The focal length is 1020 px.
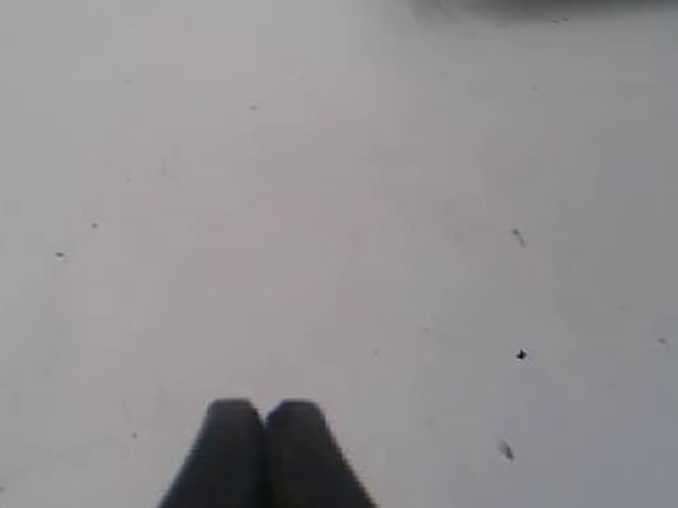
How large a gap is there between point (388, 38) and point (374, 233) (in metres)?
0.115

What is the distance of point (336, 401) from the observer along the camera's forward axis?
0.971 ft

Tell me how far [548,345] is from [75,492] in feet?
0.469

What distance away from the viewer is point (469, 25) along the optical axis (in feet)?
1.415

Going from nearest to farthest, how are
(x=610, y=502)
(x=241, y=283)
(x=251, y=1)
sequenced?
1. (x=610, y=502)
2. (x=241, y=283)
3. (x=251, y=1)

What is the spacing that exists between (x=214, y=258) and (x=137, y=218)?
0.113 ft

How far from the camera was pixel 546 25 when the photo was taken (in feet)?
1.411

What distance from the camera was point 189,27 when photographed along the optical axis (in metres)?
0.433

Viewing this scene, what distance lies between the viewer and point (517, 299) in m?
0.325

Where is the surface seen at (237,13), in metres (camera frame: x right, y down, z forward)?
(-0.044, -0.106, 0.441)

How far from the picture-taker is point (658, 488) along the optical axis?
0.277m

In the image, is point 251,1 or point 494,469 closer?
point 494,469

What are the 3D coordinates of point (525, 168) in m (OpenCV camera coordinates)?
(0.066, -0.030, 0.370)

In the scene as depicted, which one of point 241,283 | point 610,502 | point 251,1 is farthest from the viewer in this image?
point 251,1

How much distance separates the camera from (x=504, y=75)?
408mm

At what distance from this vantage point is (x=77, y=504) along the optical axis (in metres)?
0.270

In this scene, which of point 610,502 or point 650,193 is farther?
point 650,193

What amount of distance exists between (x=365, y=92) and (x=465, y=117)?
0.041 meters

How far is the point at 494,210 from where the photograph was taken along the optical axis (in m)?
0.354

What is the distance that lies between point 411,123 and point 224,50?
89 millimetres

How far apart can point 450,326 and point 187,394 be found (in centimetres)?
8.3

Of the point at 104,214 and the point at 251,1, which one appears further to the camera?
the point at 251,1

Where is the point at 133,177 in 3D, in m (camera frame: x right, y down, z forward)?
(-0.075, -0.028, 0.368)
